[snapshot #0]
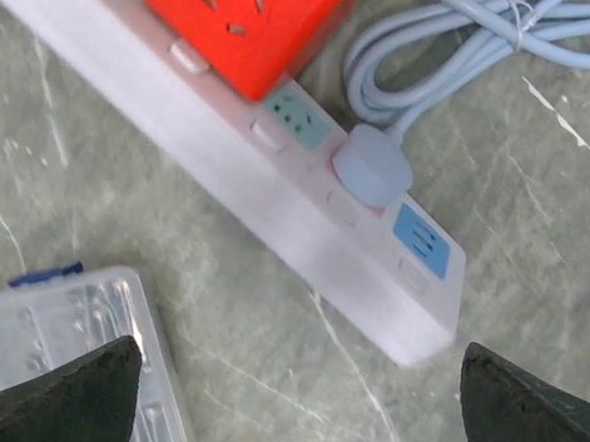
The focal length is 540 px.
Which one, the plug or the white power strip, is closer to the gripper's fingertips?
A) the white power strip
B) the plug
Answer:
A
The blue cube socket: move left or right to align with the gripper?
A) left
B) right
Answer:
A
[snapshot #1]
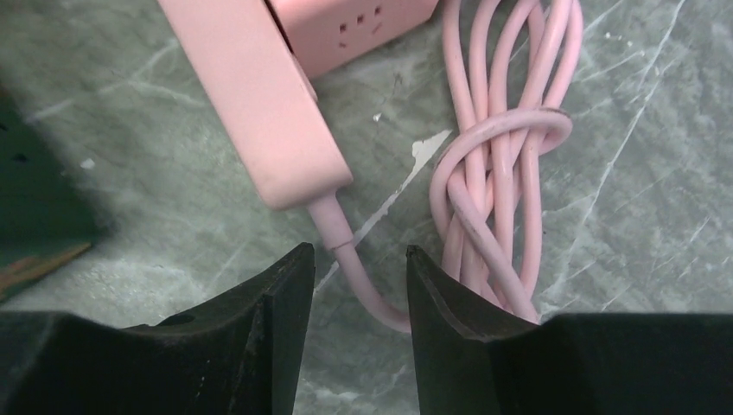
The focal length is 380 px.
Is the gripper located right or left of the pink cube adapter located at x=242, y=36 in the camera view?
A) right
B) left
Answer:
A
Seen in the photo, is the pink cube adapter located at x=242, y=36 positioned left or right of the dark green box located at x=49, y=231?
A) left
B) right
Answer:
B
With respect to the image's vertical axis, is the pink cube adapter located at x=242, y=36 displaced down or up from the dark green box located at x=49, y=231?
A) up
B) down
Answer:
A
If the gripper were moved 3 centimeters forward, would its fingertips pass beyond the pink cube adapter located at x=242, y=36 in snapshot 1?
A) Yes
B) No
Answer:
A
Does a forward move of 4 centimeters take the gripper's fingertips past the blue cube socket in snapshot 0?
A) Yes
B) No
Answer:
B
